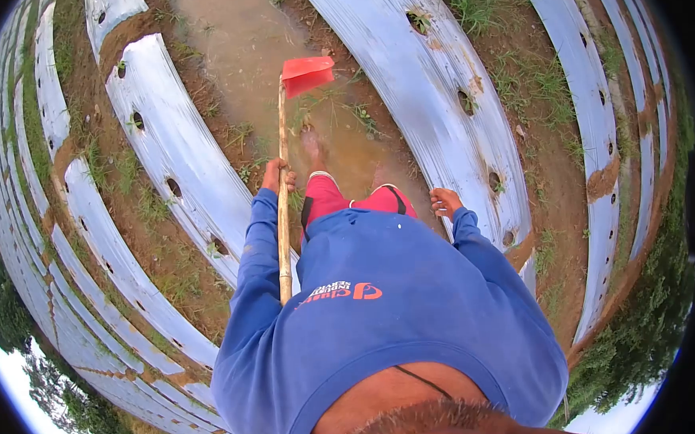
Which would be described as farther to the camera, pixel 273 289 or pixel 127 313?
pixel 127 313

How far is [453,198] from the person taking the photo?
2.062ft

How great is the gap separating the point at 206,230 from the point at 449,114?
136.8 cm

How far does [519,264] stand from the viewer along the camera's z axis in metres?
1.40

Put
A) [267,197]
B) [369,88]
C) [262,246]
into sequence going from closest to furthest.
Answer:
[262,246] → [267,197] → [369,88]

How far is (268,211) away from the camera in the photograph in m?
0.53

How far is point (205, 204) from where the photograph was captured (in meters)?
1.11

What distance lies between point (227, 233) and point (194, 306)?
1.01 metres

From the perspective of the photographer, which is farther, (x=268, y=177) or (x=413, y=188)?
(x=413, y=188)

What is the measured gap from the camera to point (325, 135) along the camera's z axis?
1.16 meters

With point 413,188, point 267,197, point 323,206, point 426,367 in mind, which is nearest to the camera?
point 426,367

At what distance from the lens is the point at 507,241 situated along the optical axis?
1300 mm

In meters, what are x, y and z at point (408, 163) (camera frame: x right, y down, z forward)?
(0.323, -0.277, 1.238)

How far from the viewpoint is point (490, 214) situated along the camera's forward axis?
1196 mm

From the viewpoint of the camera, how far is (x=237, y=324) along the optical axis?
28.4cm

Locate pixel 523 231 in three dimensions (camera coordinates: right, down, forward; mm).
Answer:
(1147, 109, 1280)

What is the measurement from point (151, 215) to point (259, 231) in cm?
139.6

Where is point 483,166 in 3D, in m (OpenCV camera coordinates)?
(0.705, -0.248, 1.099)

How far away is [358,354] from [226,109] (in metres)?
1.32

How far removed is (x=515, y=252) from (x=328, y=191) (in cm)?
140.5

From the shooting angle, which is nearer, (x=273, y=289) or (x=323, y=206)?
(x=273, y=289)

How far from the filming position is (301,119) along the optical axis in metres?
1.13

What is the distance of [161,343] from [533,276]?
11.764 ft
